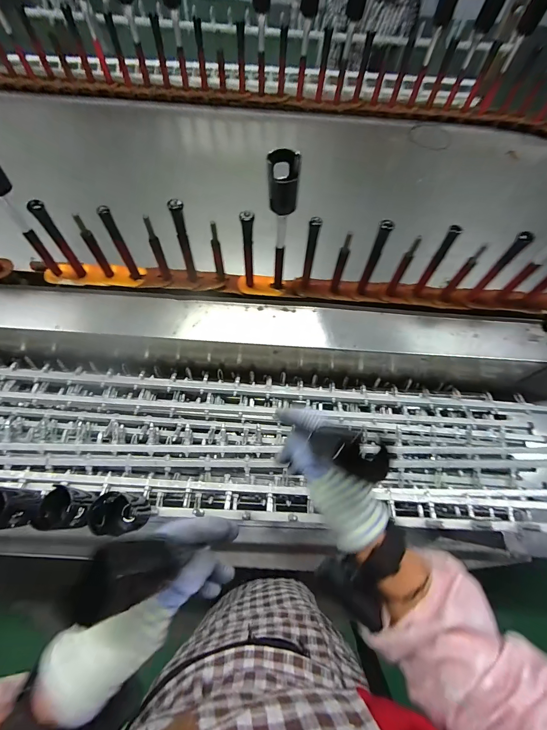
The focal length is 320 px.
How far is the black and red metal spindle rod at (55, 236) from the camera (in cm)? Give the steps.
Edges: (30, 200), (86, 275)
Real size ≈ 15.3 cm
Apparent size = sqrt((86 - 30)^2 + (275 - 200)^2) = 94 px
Depth = focal length * real size / apparent size = 320 * 15.3 / 94 = 52.1 cm
